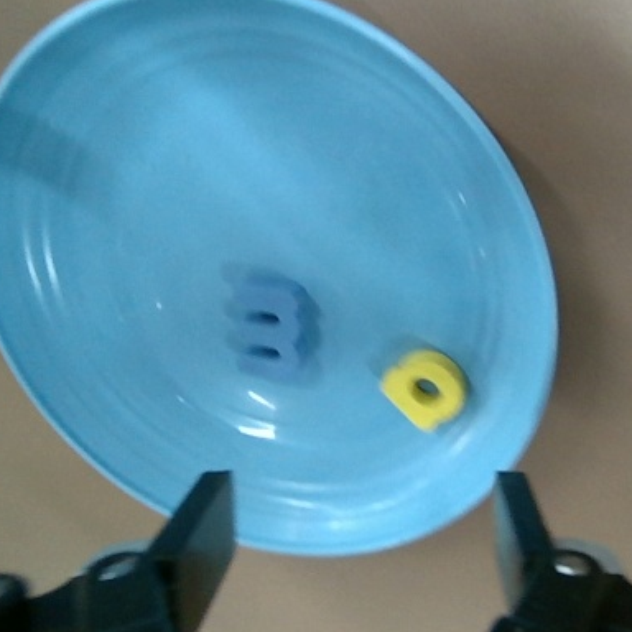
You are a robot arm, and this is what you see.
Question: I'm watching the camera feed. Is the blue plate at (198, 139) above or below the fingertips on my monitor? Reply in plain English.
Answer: The blue plate at (198, 139) appears above the fingertips in the picture.

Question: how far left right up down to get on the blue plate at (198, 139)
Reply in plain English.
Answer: 5.5 cm left and 9.6 cm up in the gripper's own frame.

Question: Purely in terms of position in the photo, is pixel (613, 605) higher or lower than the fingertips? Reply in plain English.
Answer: In the photo, pixel (613, 605) appears lower than the fingertips.

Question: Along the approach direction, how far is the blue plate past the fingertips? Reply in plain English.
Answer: Around 4.8 cm to go.

